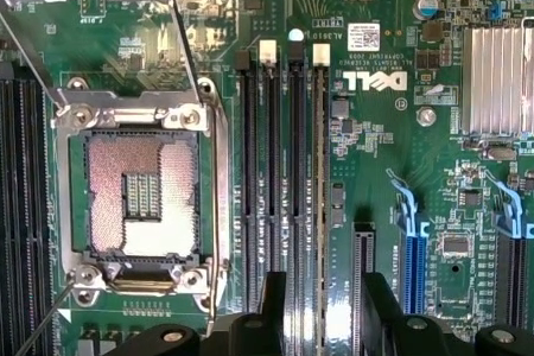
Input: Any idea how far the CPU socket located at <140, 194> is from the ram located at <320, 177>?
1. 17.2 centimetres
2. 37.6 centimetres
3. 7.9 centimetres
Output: 3
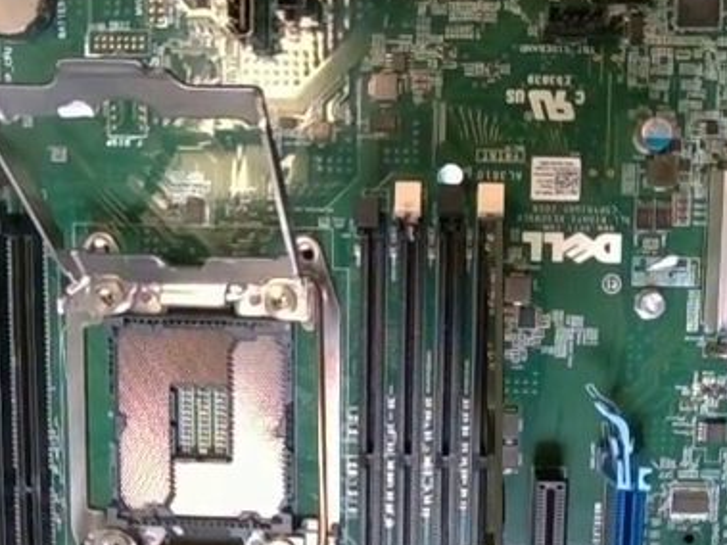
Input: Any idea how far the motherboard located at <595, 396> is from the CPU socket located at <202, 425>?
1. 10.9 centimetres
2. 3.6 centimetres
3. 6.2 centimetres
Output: 1
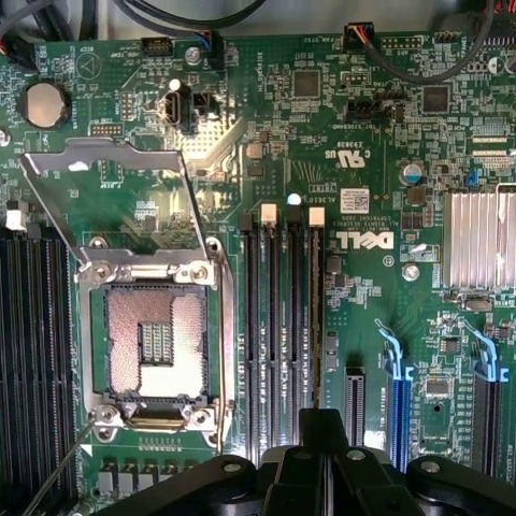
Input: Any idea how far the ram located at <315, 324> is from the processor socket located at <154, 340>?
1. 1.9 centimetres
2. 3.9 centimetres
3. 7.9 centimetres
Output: 3
